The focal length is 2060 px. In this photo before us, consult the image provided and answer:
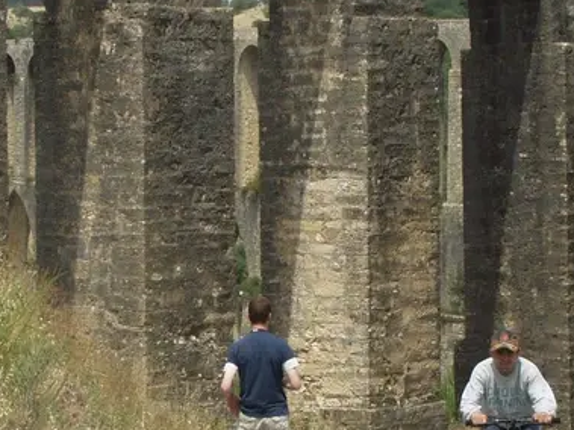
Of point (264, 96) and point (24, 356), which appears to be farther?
point (264, 96)

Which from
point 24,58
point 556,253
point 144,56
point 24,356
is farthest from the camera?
point 24,58

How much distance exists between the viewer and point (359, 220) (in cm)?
1973

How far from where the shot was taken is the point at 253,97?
37.9 m

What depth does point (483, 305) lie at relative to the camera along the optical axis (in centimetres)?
2285

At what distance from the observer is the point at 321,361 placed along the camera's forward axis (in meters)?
20.0

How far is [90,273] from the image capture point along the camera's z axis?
18069 millimetres

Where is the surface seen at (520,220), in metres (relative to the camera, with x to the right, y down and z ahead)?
(2.54, 0.06, 22.54)

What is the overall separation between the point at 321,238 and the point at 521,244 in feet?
11.3

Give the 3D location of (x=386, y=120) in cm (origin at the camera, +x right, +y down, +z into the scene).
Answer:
(96, -91, 1989)

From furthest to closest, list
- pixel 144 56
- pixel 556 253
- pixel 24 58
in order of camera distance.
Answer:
pixel 24 58 > pixel 556 253 > pixel 144 56

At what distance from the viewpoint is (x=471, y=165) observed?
2296cm

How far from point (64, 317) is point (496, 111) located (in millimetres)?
7120

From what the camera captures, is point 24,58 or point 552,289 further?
point 24,58

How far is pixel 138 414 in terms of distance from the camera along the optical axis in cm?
1664

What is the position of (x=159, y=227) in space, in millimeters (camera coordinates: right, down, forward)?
(-1103, 112, 17820)

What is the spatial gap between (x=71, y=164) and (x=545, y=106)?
20.9 feet

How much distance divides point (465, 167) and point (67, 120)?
6.31 metres

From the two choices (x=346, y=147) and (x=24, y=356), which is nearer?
(x=24, y=356)

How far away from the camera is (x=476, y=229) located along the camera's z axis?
2289 centimetres

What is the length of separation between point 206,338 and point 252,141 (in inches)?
804

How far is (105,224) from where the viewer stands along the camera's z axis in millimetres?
17930

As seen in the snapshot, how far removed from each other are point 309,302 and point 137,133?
3.18m
